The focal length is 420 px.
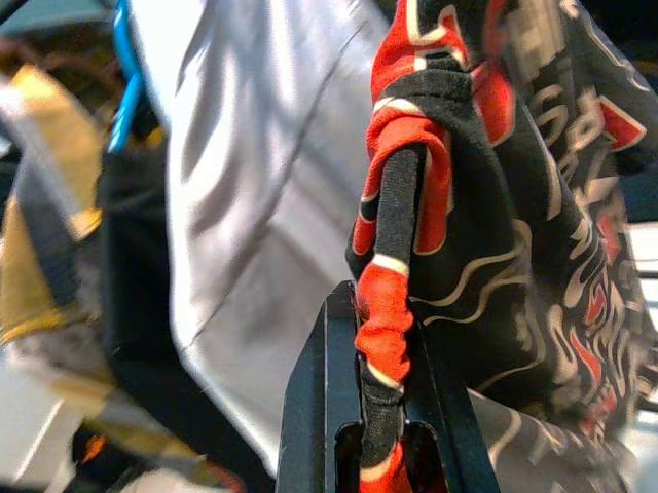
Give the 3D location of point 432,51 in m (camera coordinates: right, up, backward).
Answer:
(0.020, 0.036, -0.078)

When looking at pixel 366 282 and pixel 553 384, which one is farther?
pixel 553 384

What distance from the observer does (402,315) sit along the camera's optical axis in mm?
69

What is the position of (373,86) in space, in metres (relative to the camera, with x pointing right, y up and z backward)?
(0.009, 0.030, -0.082)

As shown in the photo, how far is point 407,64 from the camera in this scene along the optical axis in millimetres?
78

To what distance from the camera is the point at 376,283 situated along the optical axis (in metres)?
0.07

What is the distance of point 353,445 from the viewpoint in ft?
0.21

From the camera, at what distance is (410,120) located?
7.3cm

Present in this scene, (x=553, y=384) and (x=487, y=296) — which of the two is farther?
(x=553, y=384)

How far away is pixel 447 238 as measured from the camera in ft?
0.29

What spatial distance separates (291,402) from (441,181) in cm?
4.8

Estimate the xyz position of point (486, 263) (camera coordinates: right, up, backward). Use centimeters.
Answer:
(3.6, -0.5, -9.3)

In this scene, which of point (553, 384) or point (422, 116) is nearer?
point (422, 116)

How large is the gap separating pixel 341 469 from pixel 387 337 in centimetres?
2.1

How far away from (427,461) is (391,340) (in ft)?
0.06

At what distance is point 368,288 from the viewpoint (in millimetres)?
70

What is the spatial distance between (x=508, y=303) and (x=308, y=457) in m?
0.07

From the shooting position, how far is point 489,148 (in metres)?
0.08

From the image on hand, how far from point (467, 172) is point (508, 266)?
0.03m

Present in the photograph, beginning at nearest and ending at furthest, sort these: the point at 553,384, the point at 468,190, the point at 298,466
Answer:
the point at 298,466, the point at 468,190, the point at 553,384

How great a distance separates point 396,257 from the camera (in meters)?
0.07

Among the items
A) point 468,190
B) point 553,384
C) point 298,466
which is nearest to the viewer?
point 298,466

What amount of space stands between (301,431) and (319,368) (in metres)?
0.01
